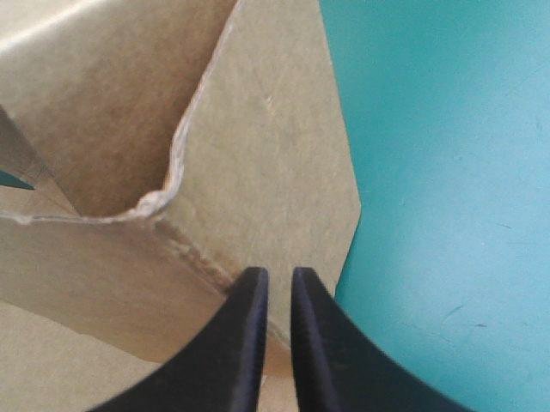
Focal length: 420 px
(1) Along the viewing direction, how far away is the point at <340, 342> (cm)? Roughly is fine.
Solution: 8 centimetres
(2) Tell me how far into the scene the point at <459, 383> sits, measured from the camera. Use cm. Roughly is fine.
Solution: 21 centimetres
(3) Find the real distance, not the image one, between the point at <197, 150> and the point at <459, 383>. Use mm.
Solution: 190 millimetres
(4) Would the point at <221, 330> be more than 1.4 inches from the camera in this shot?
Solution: yes
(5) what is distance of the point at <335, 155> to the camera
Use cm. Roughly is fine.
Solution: 20 centimetres
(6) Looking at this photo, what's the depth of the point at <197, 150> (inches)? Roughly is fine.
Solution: 4 inches
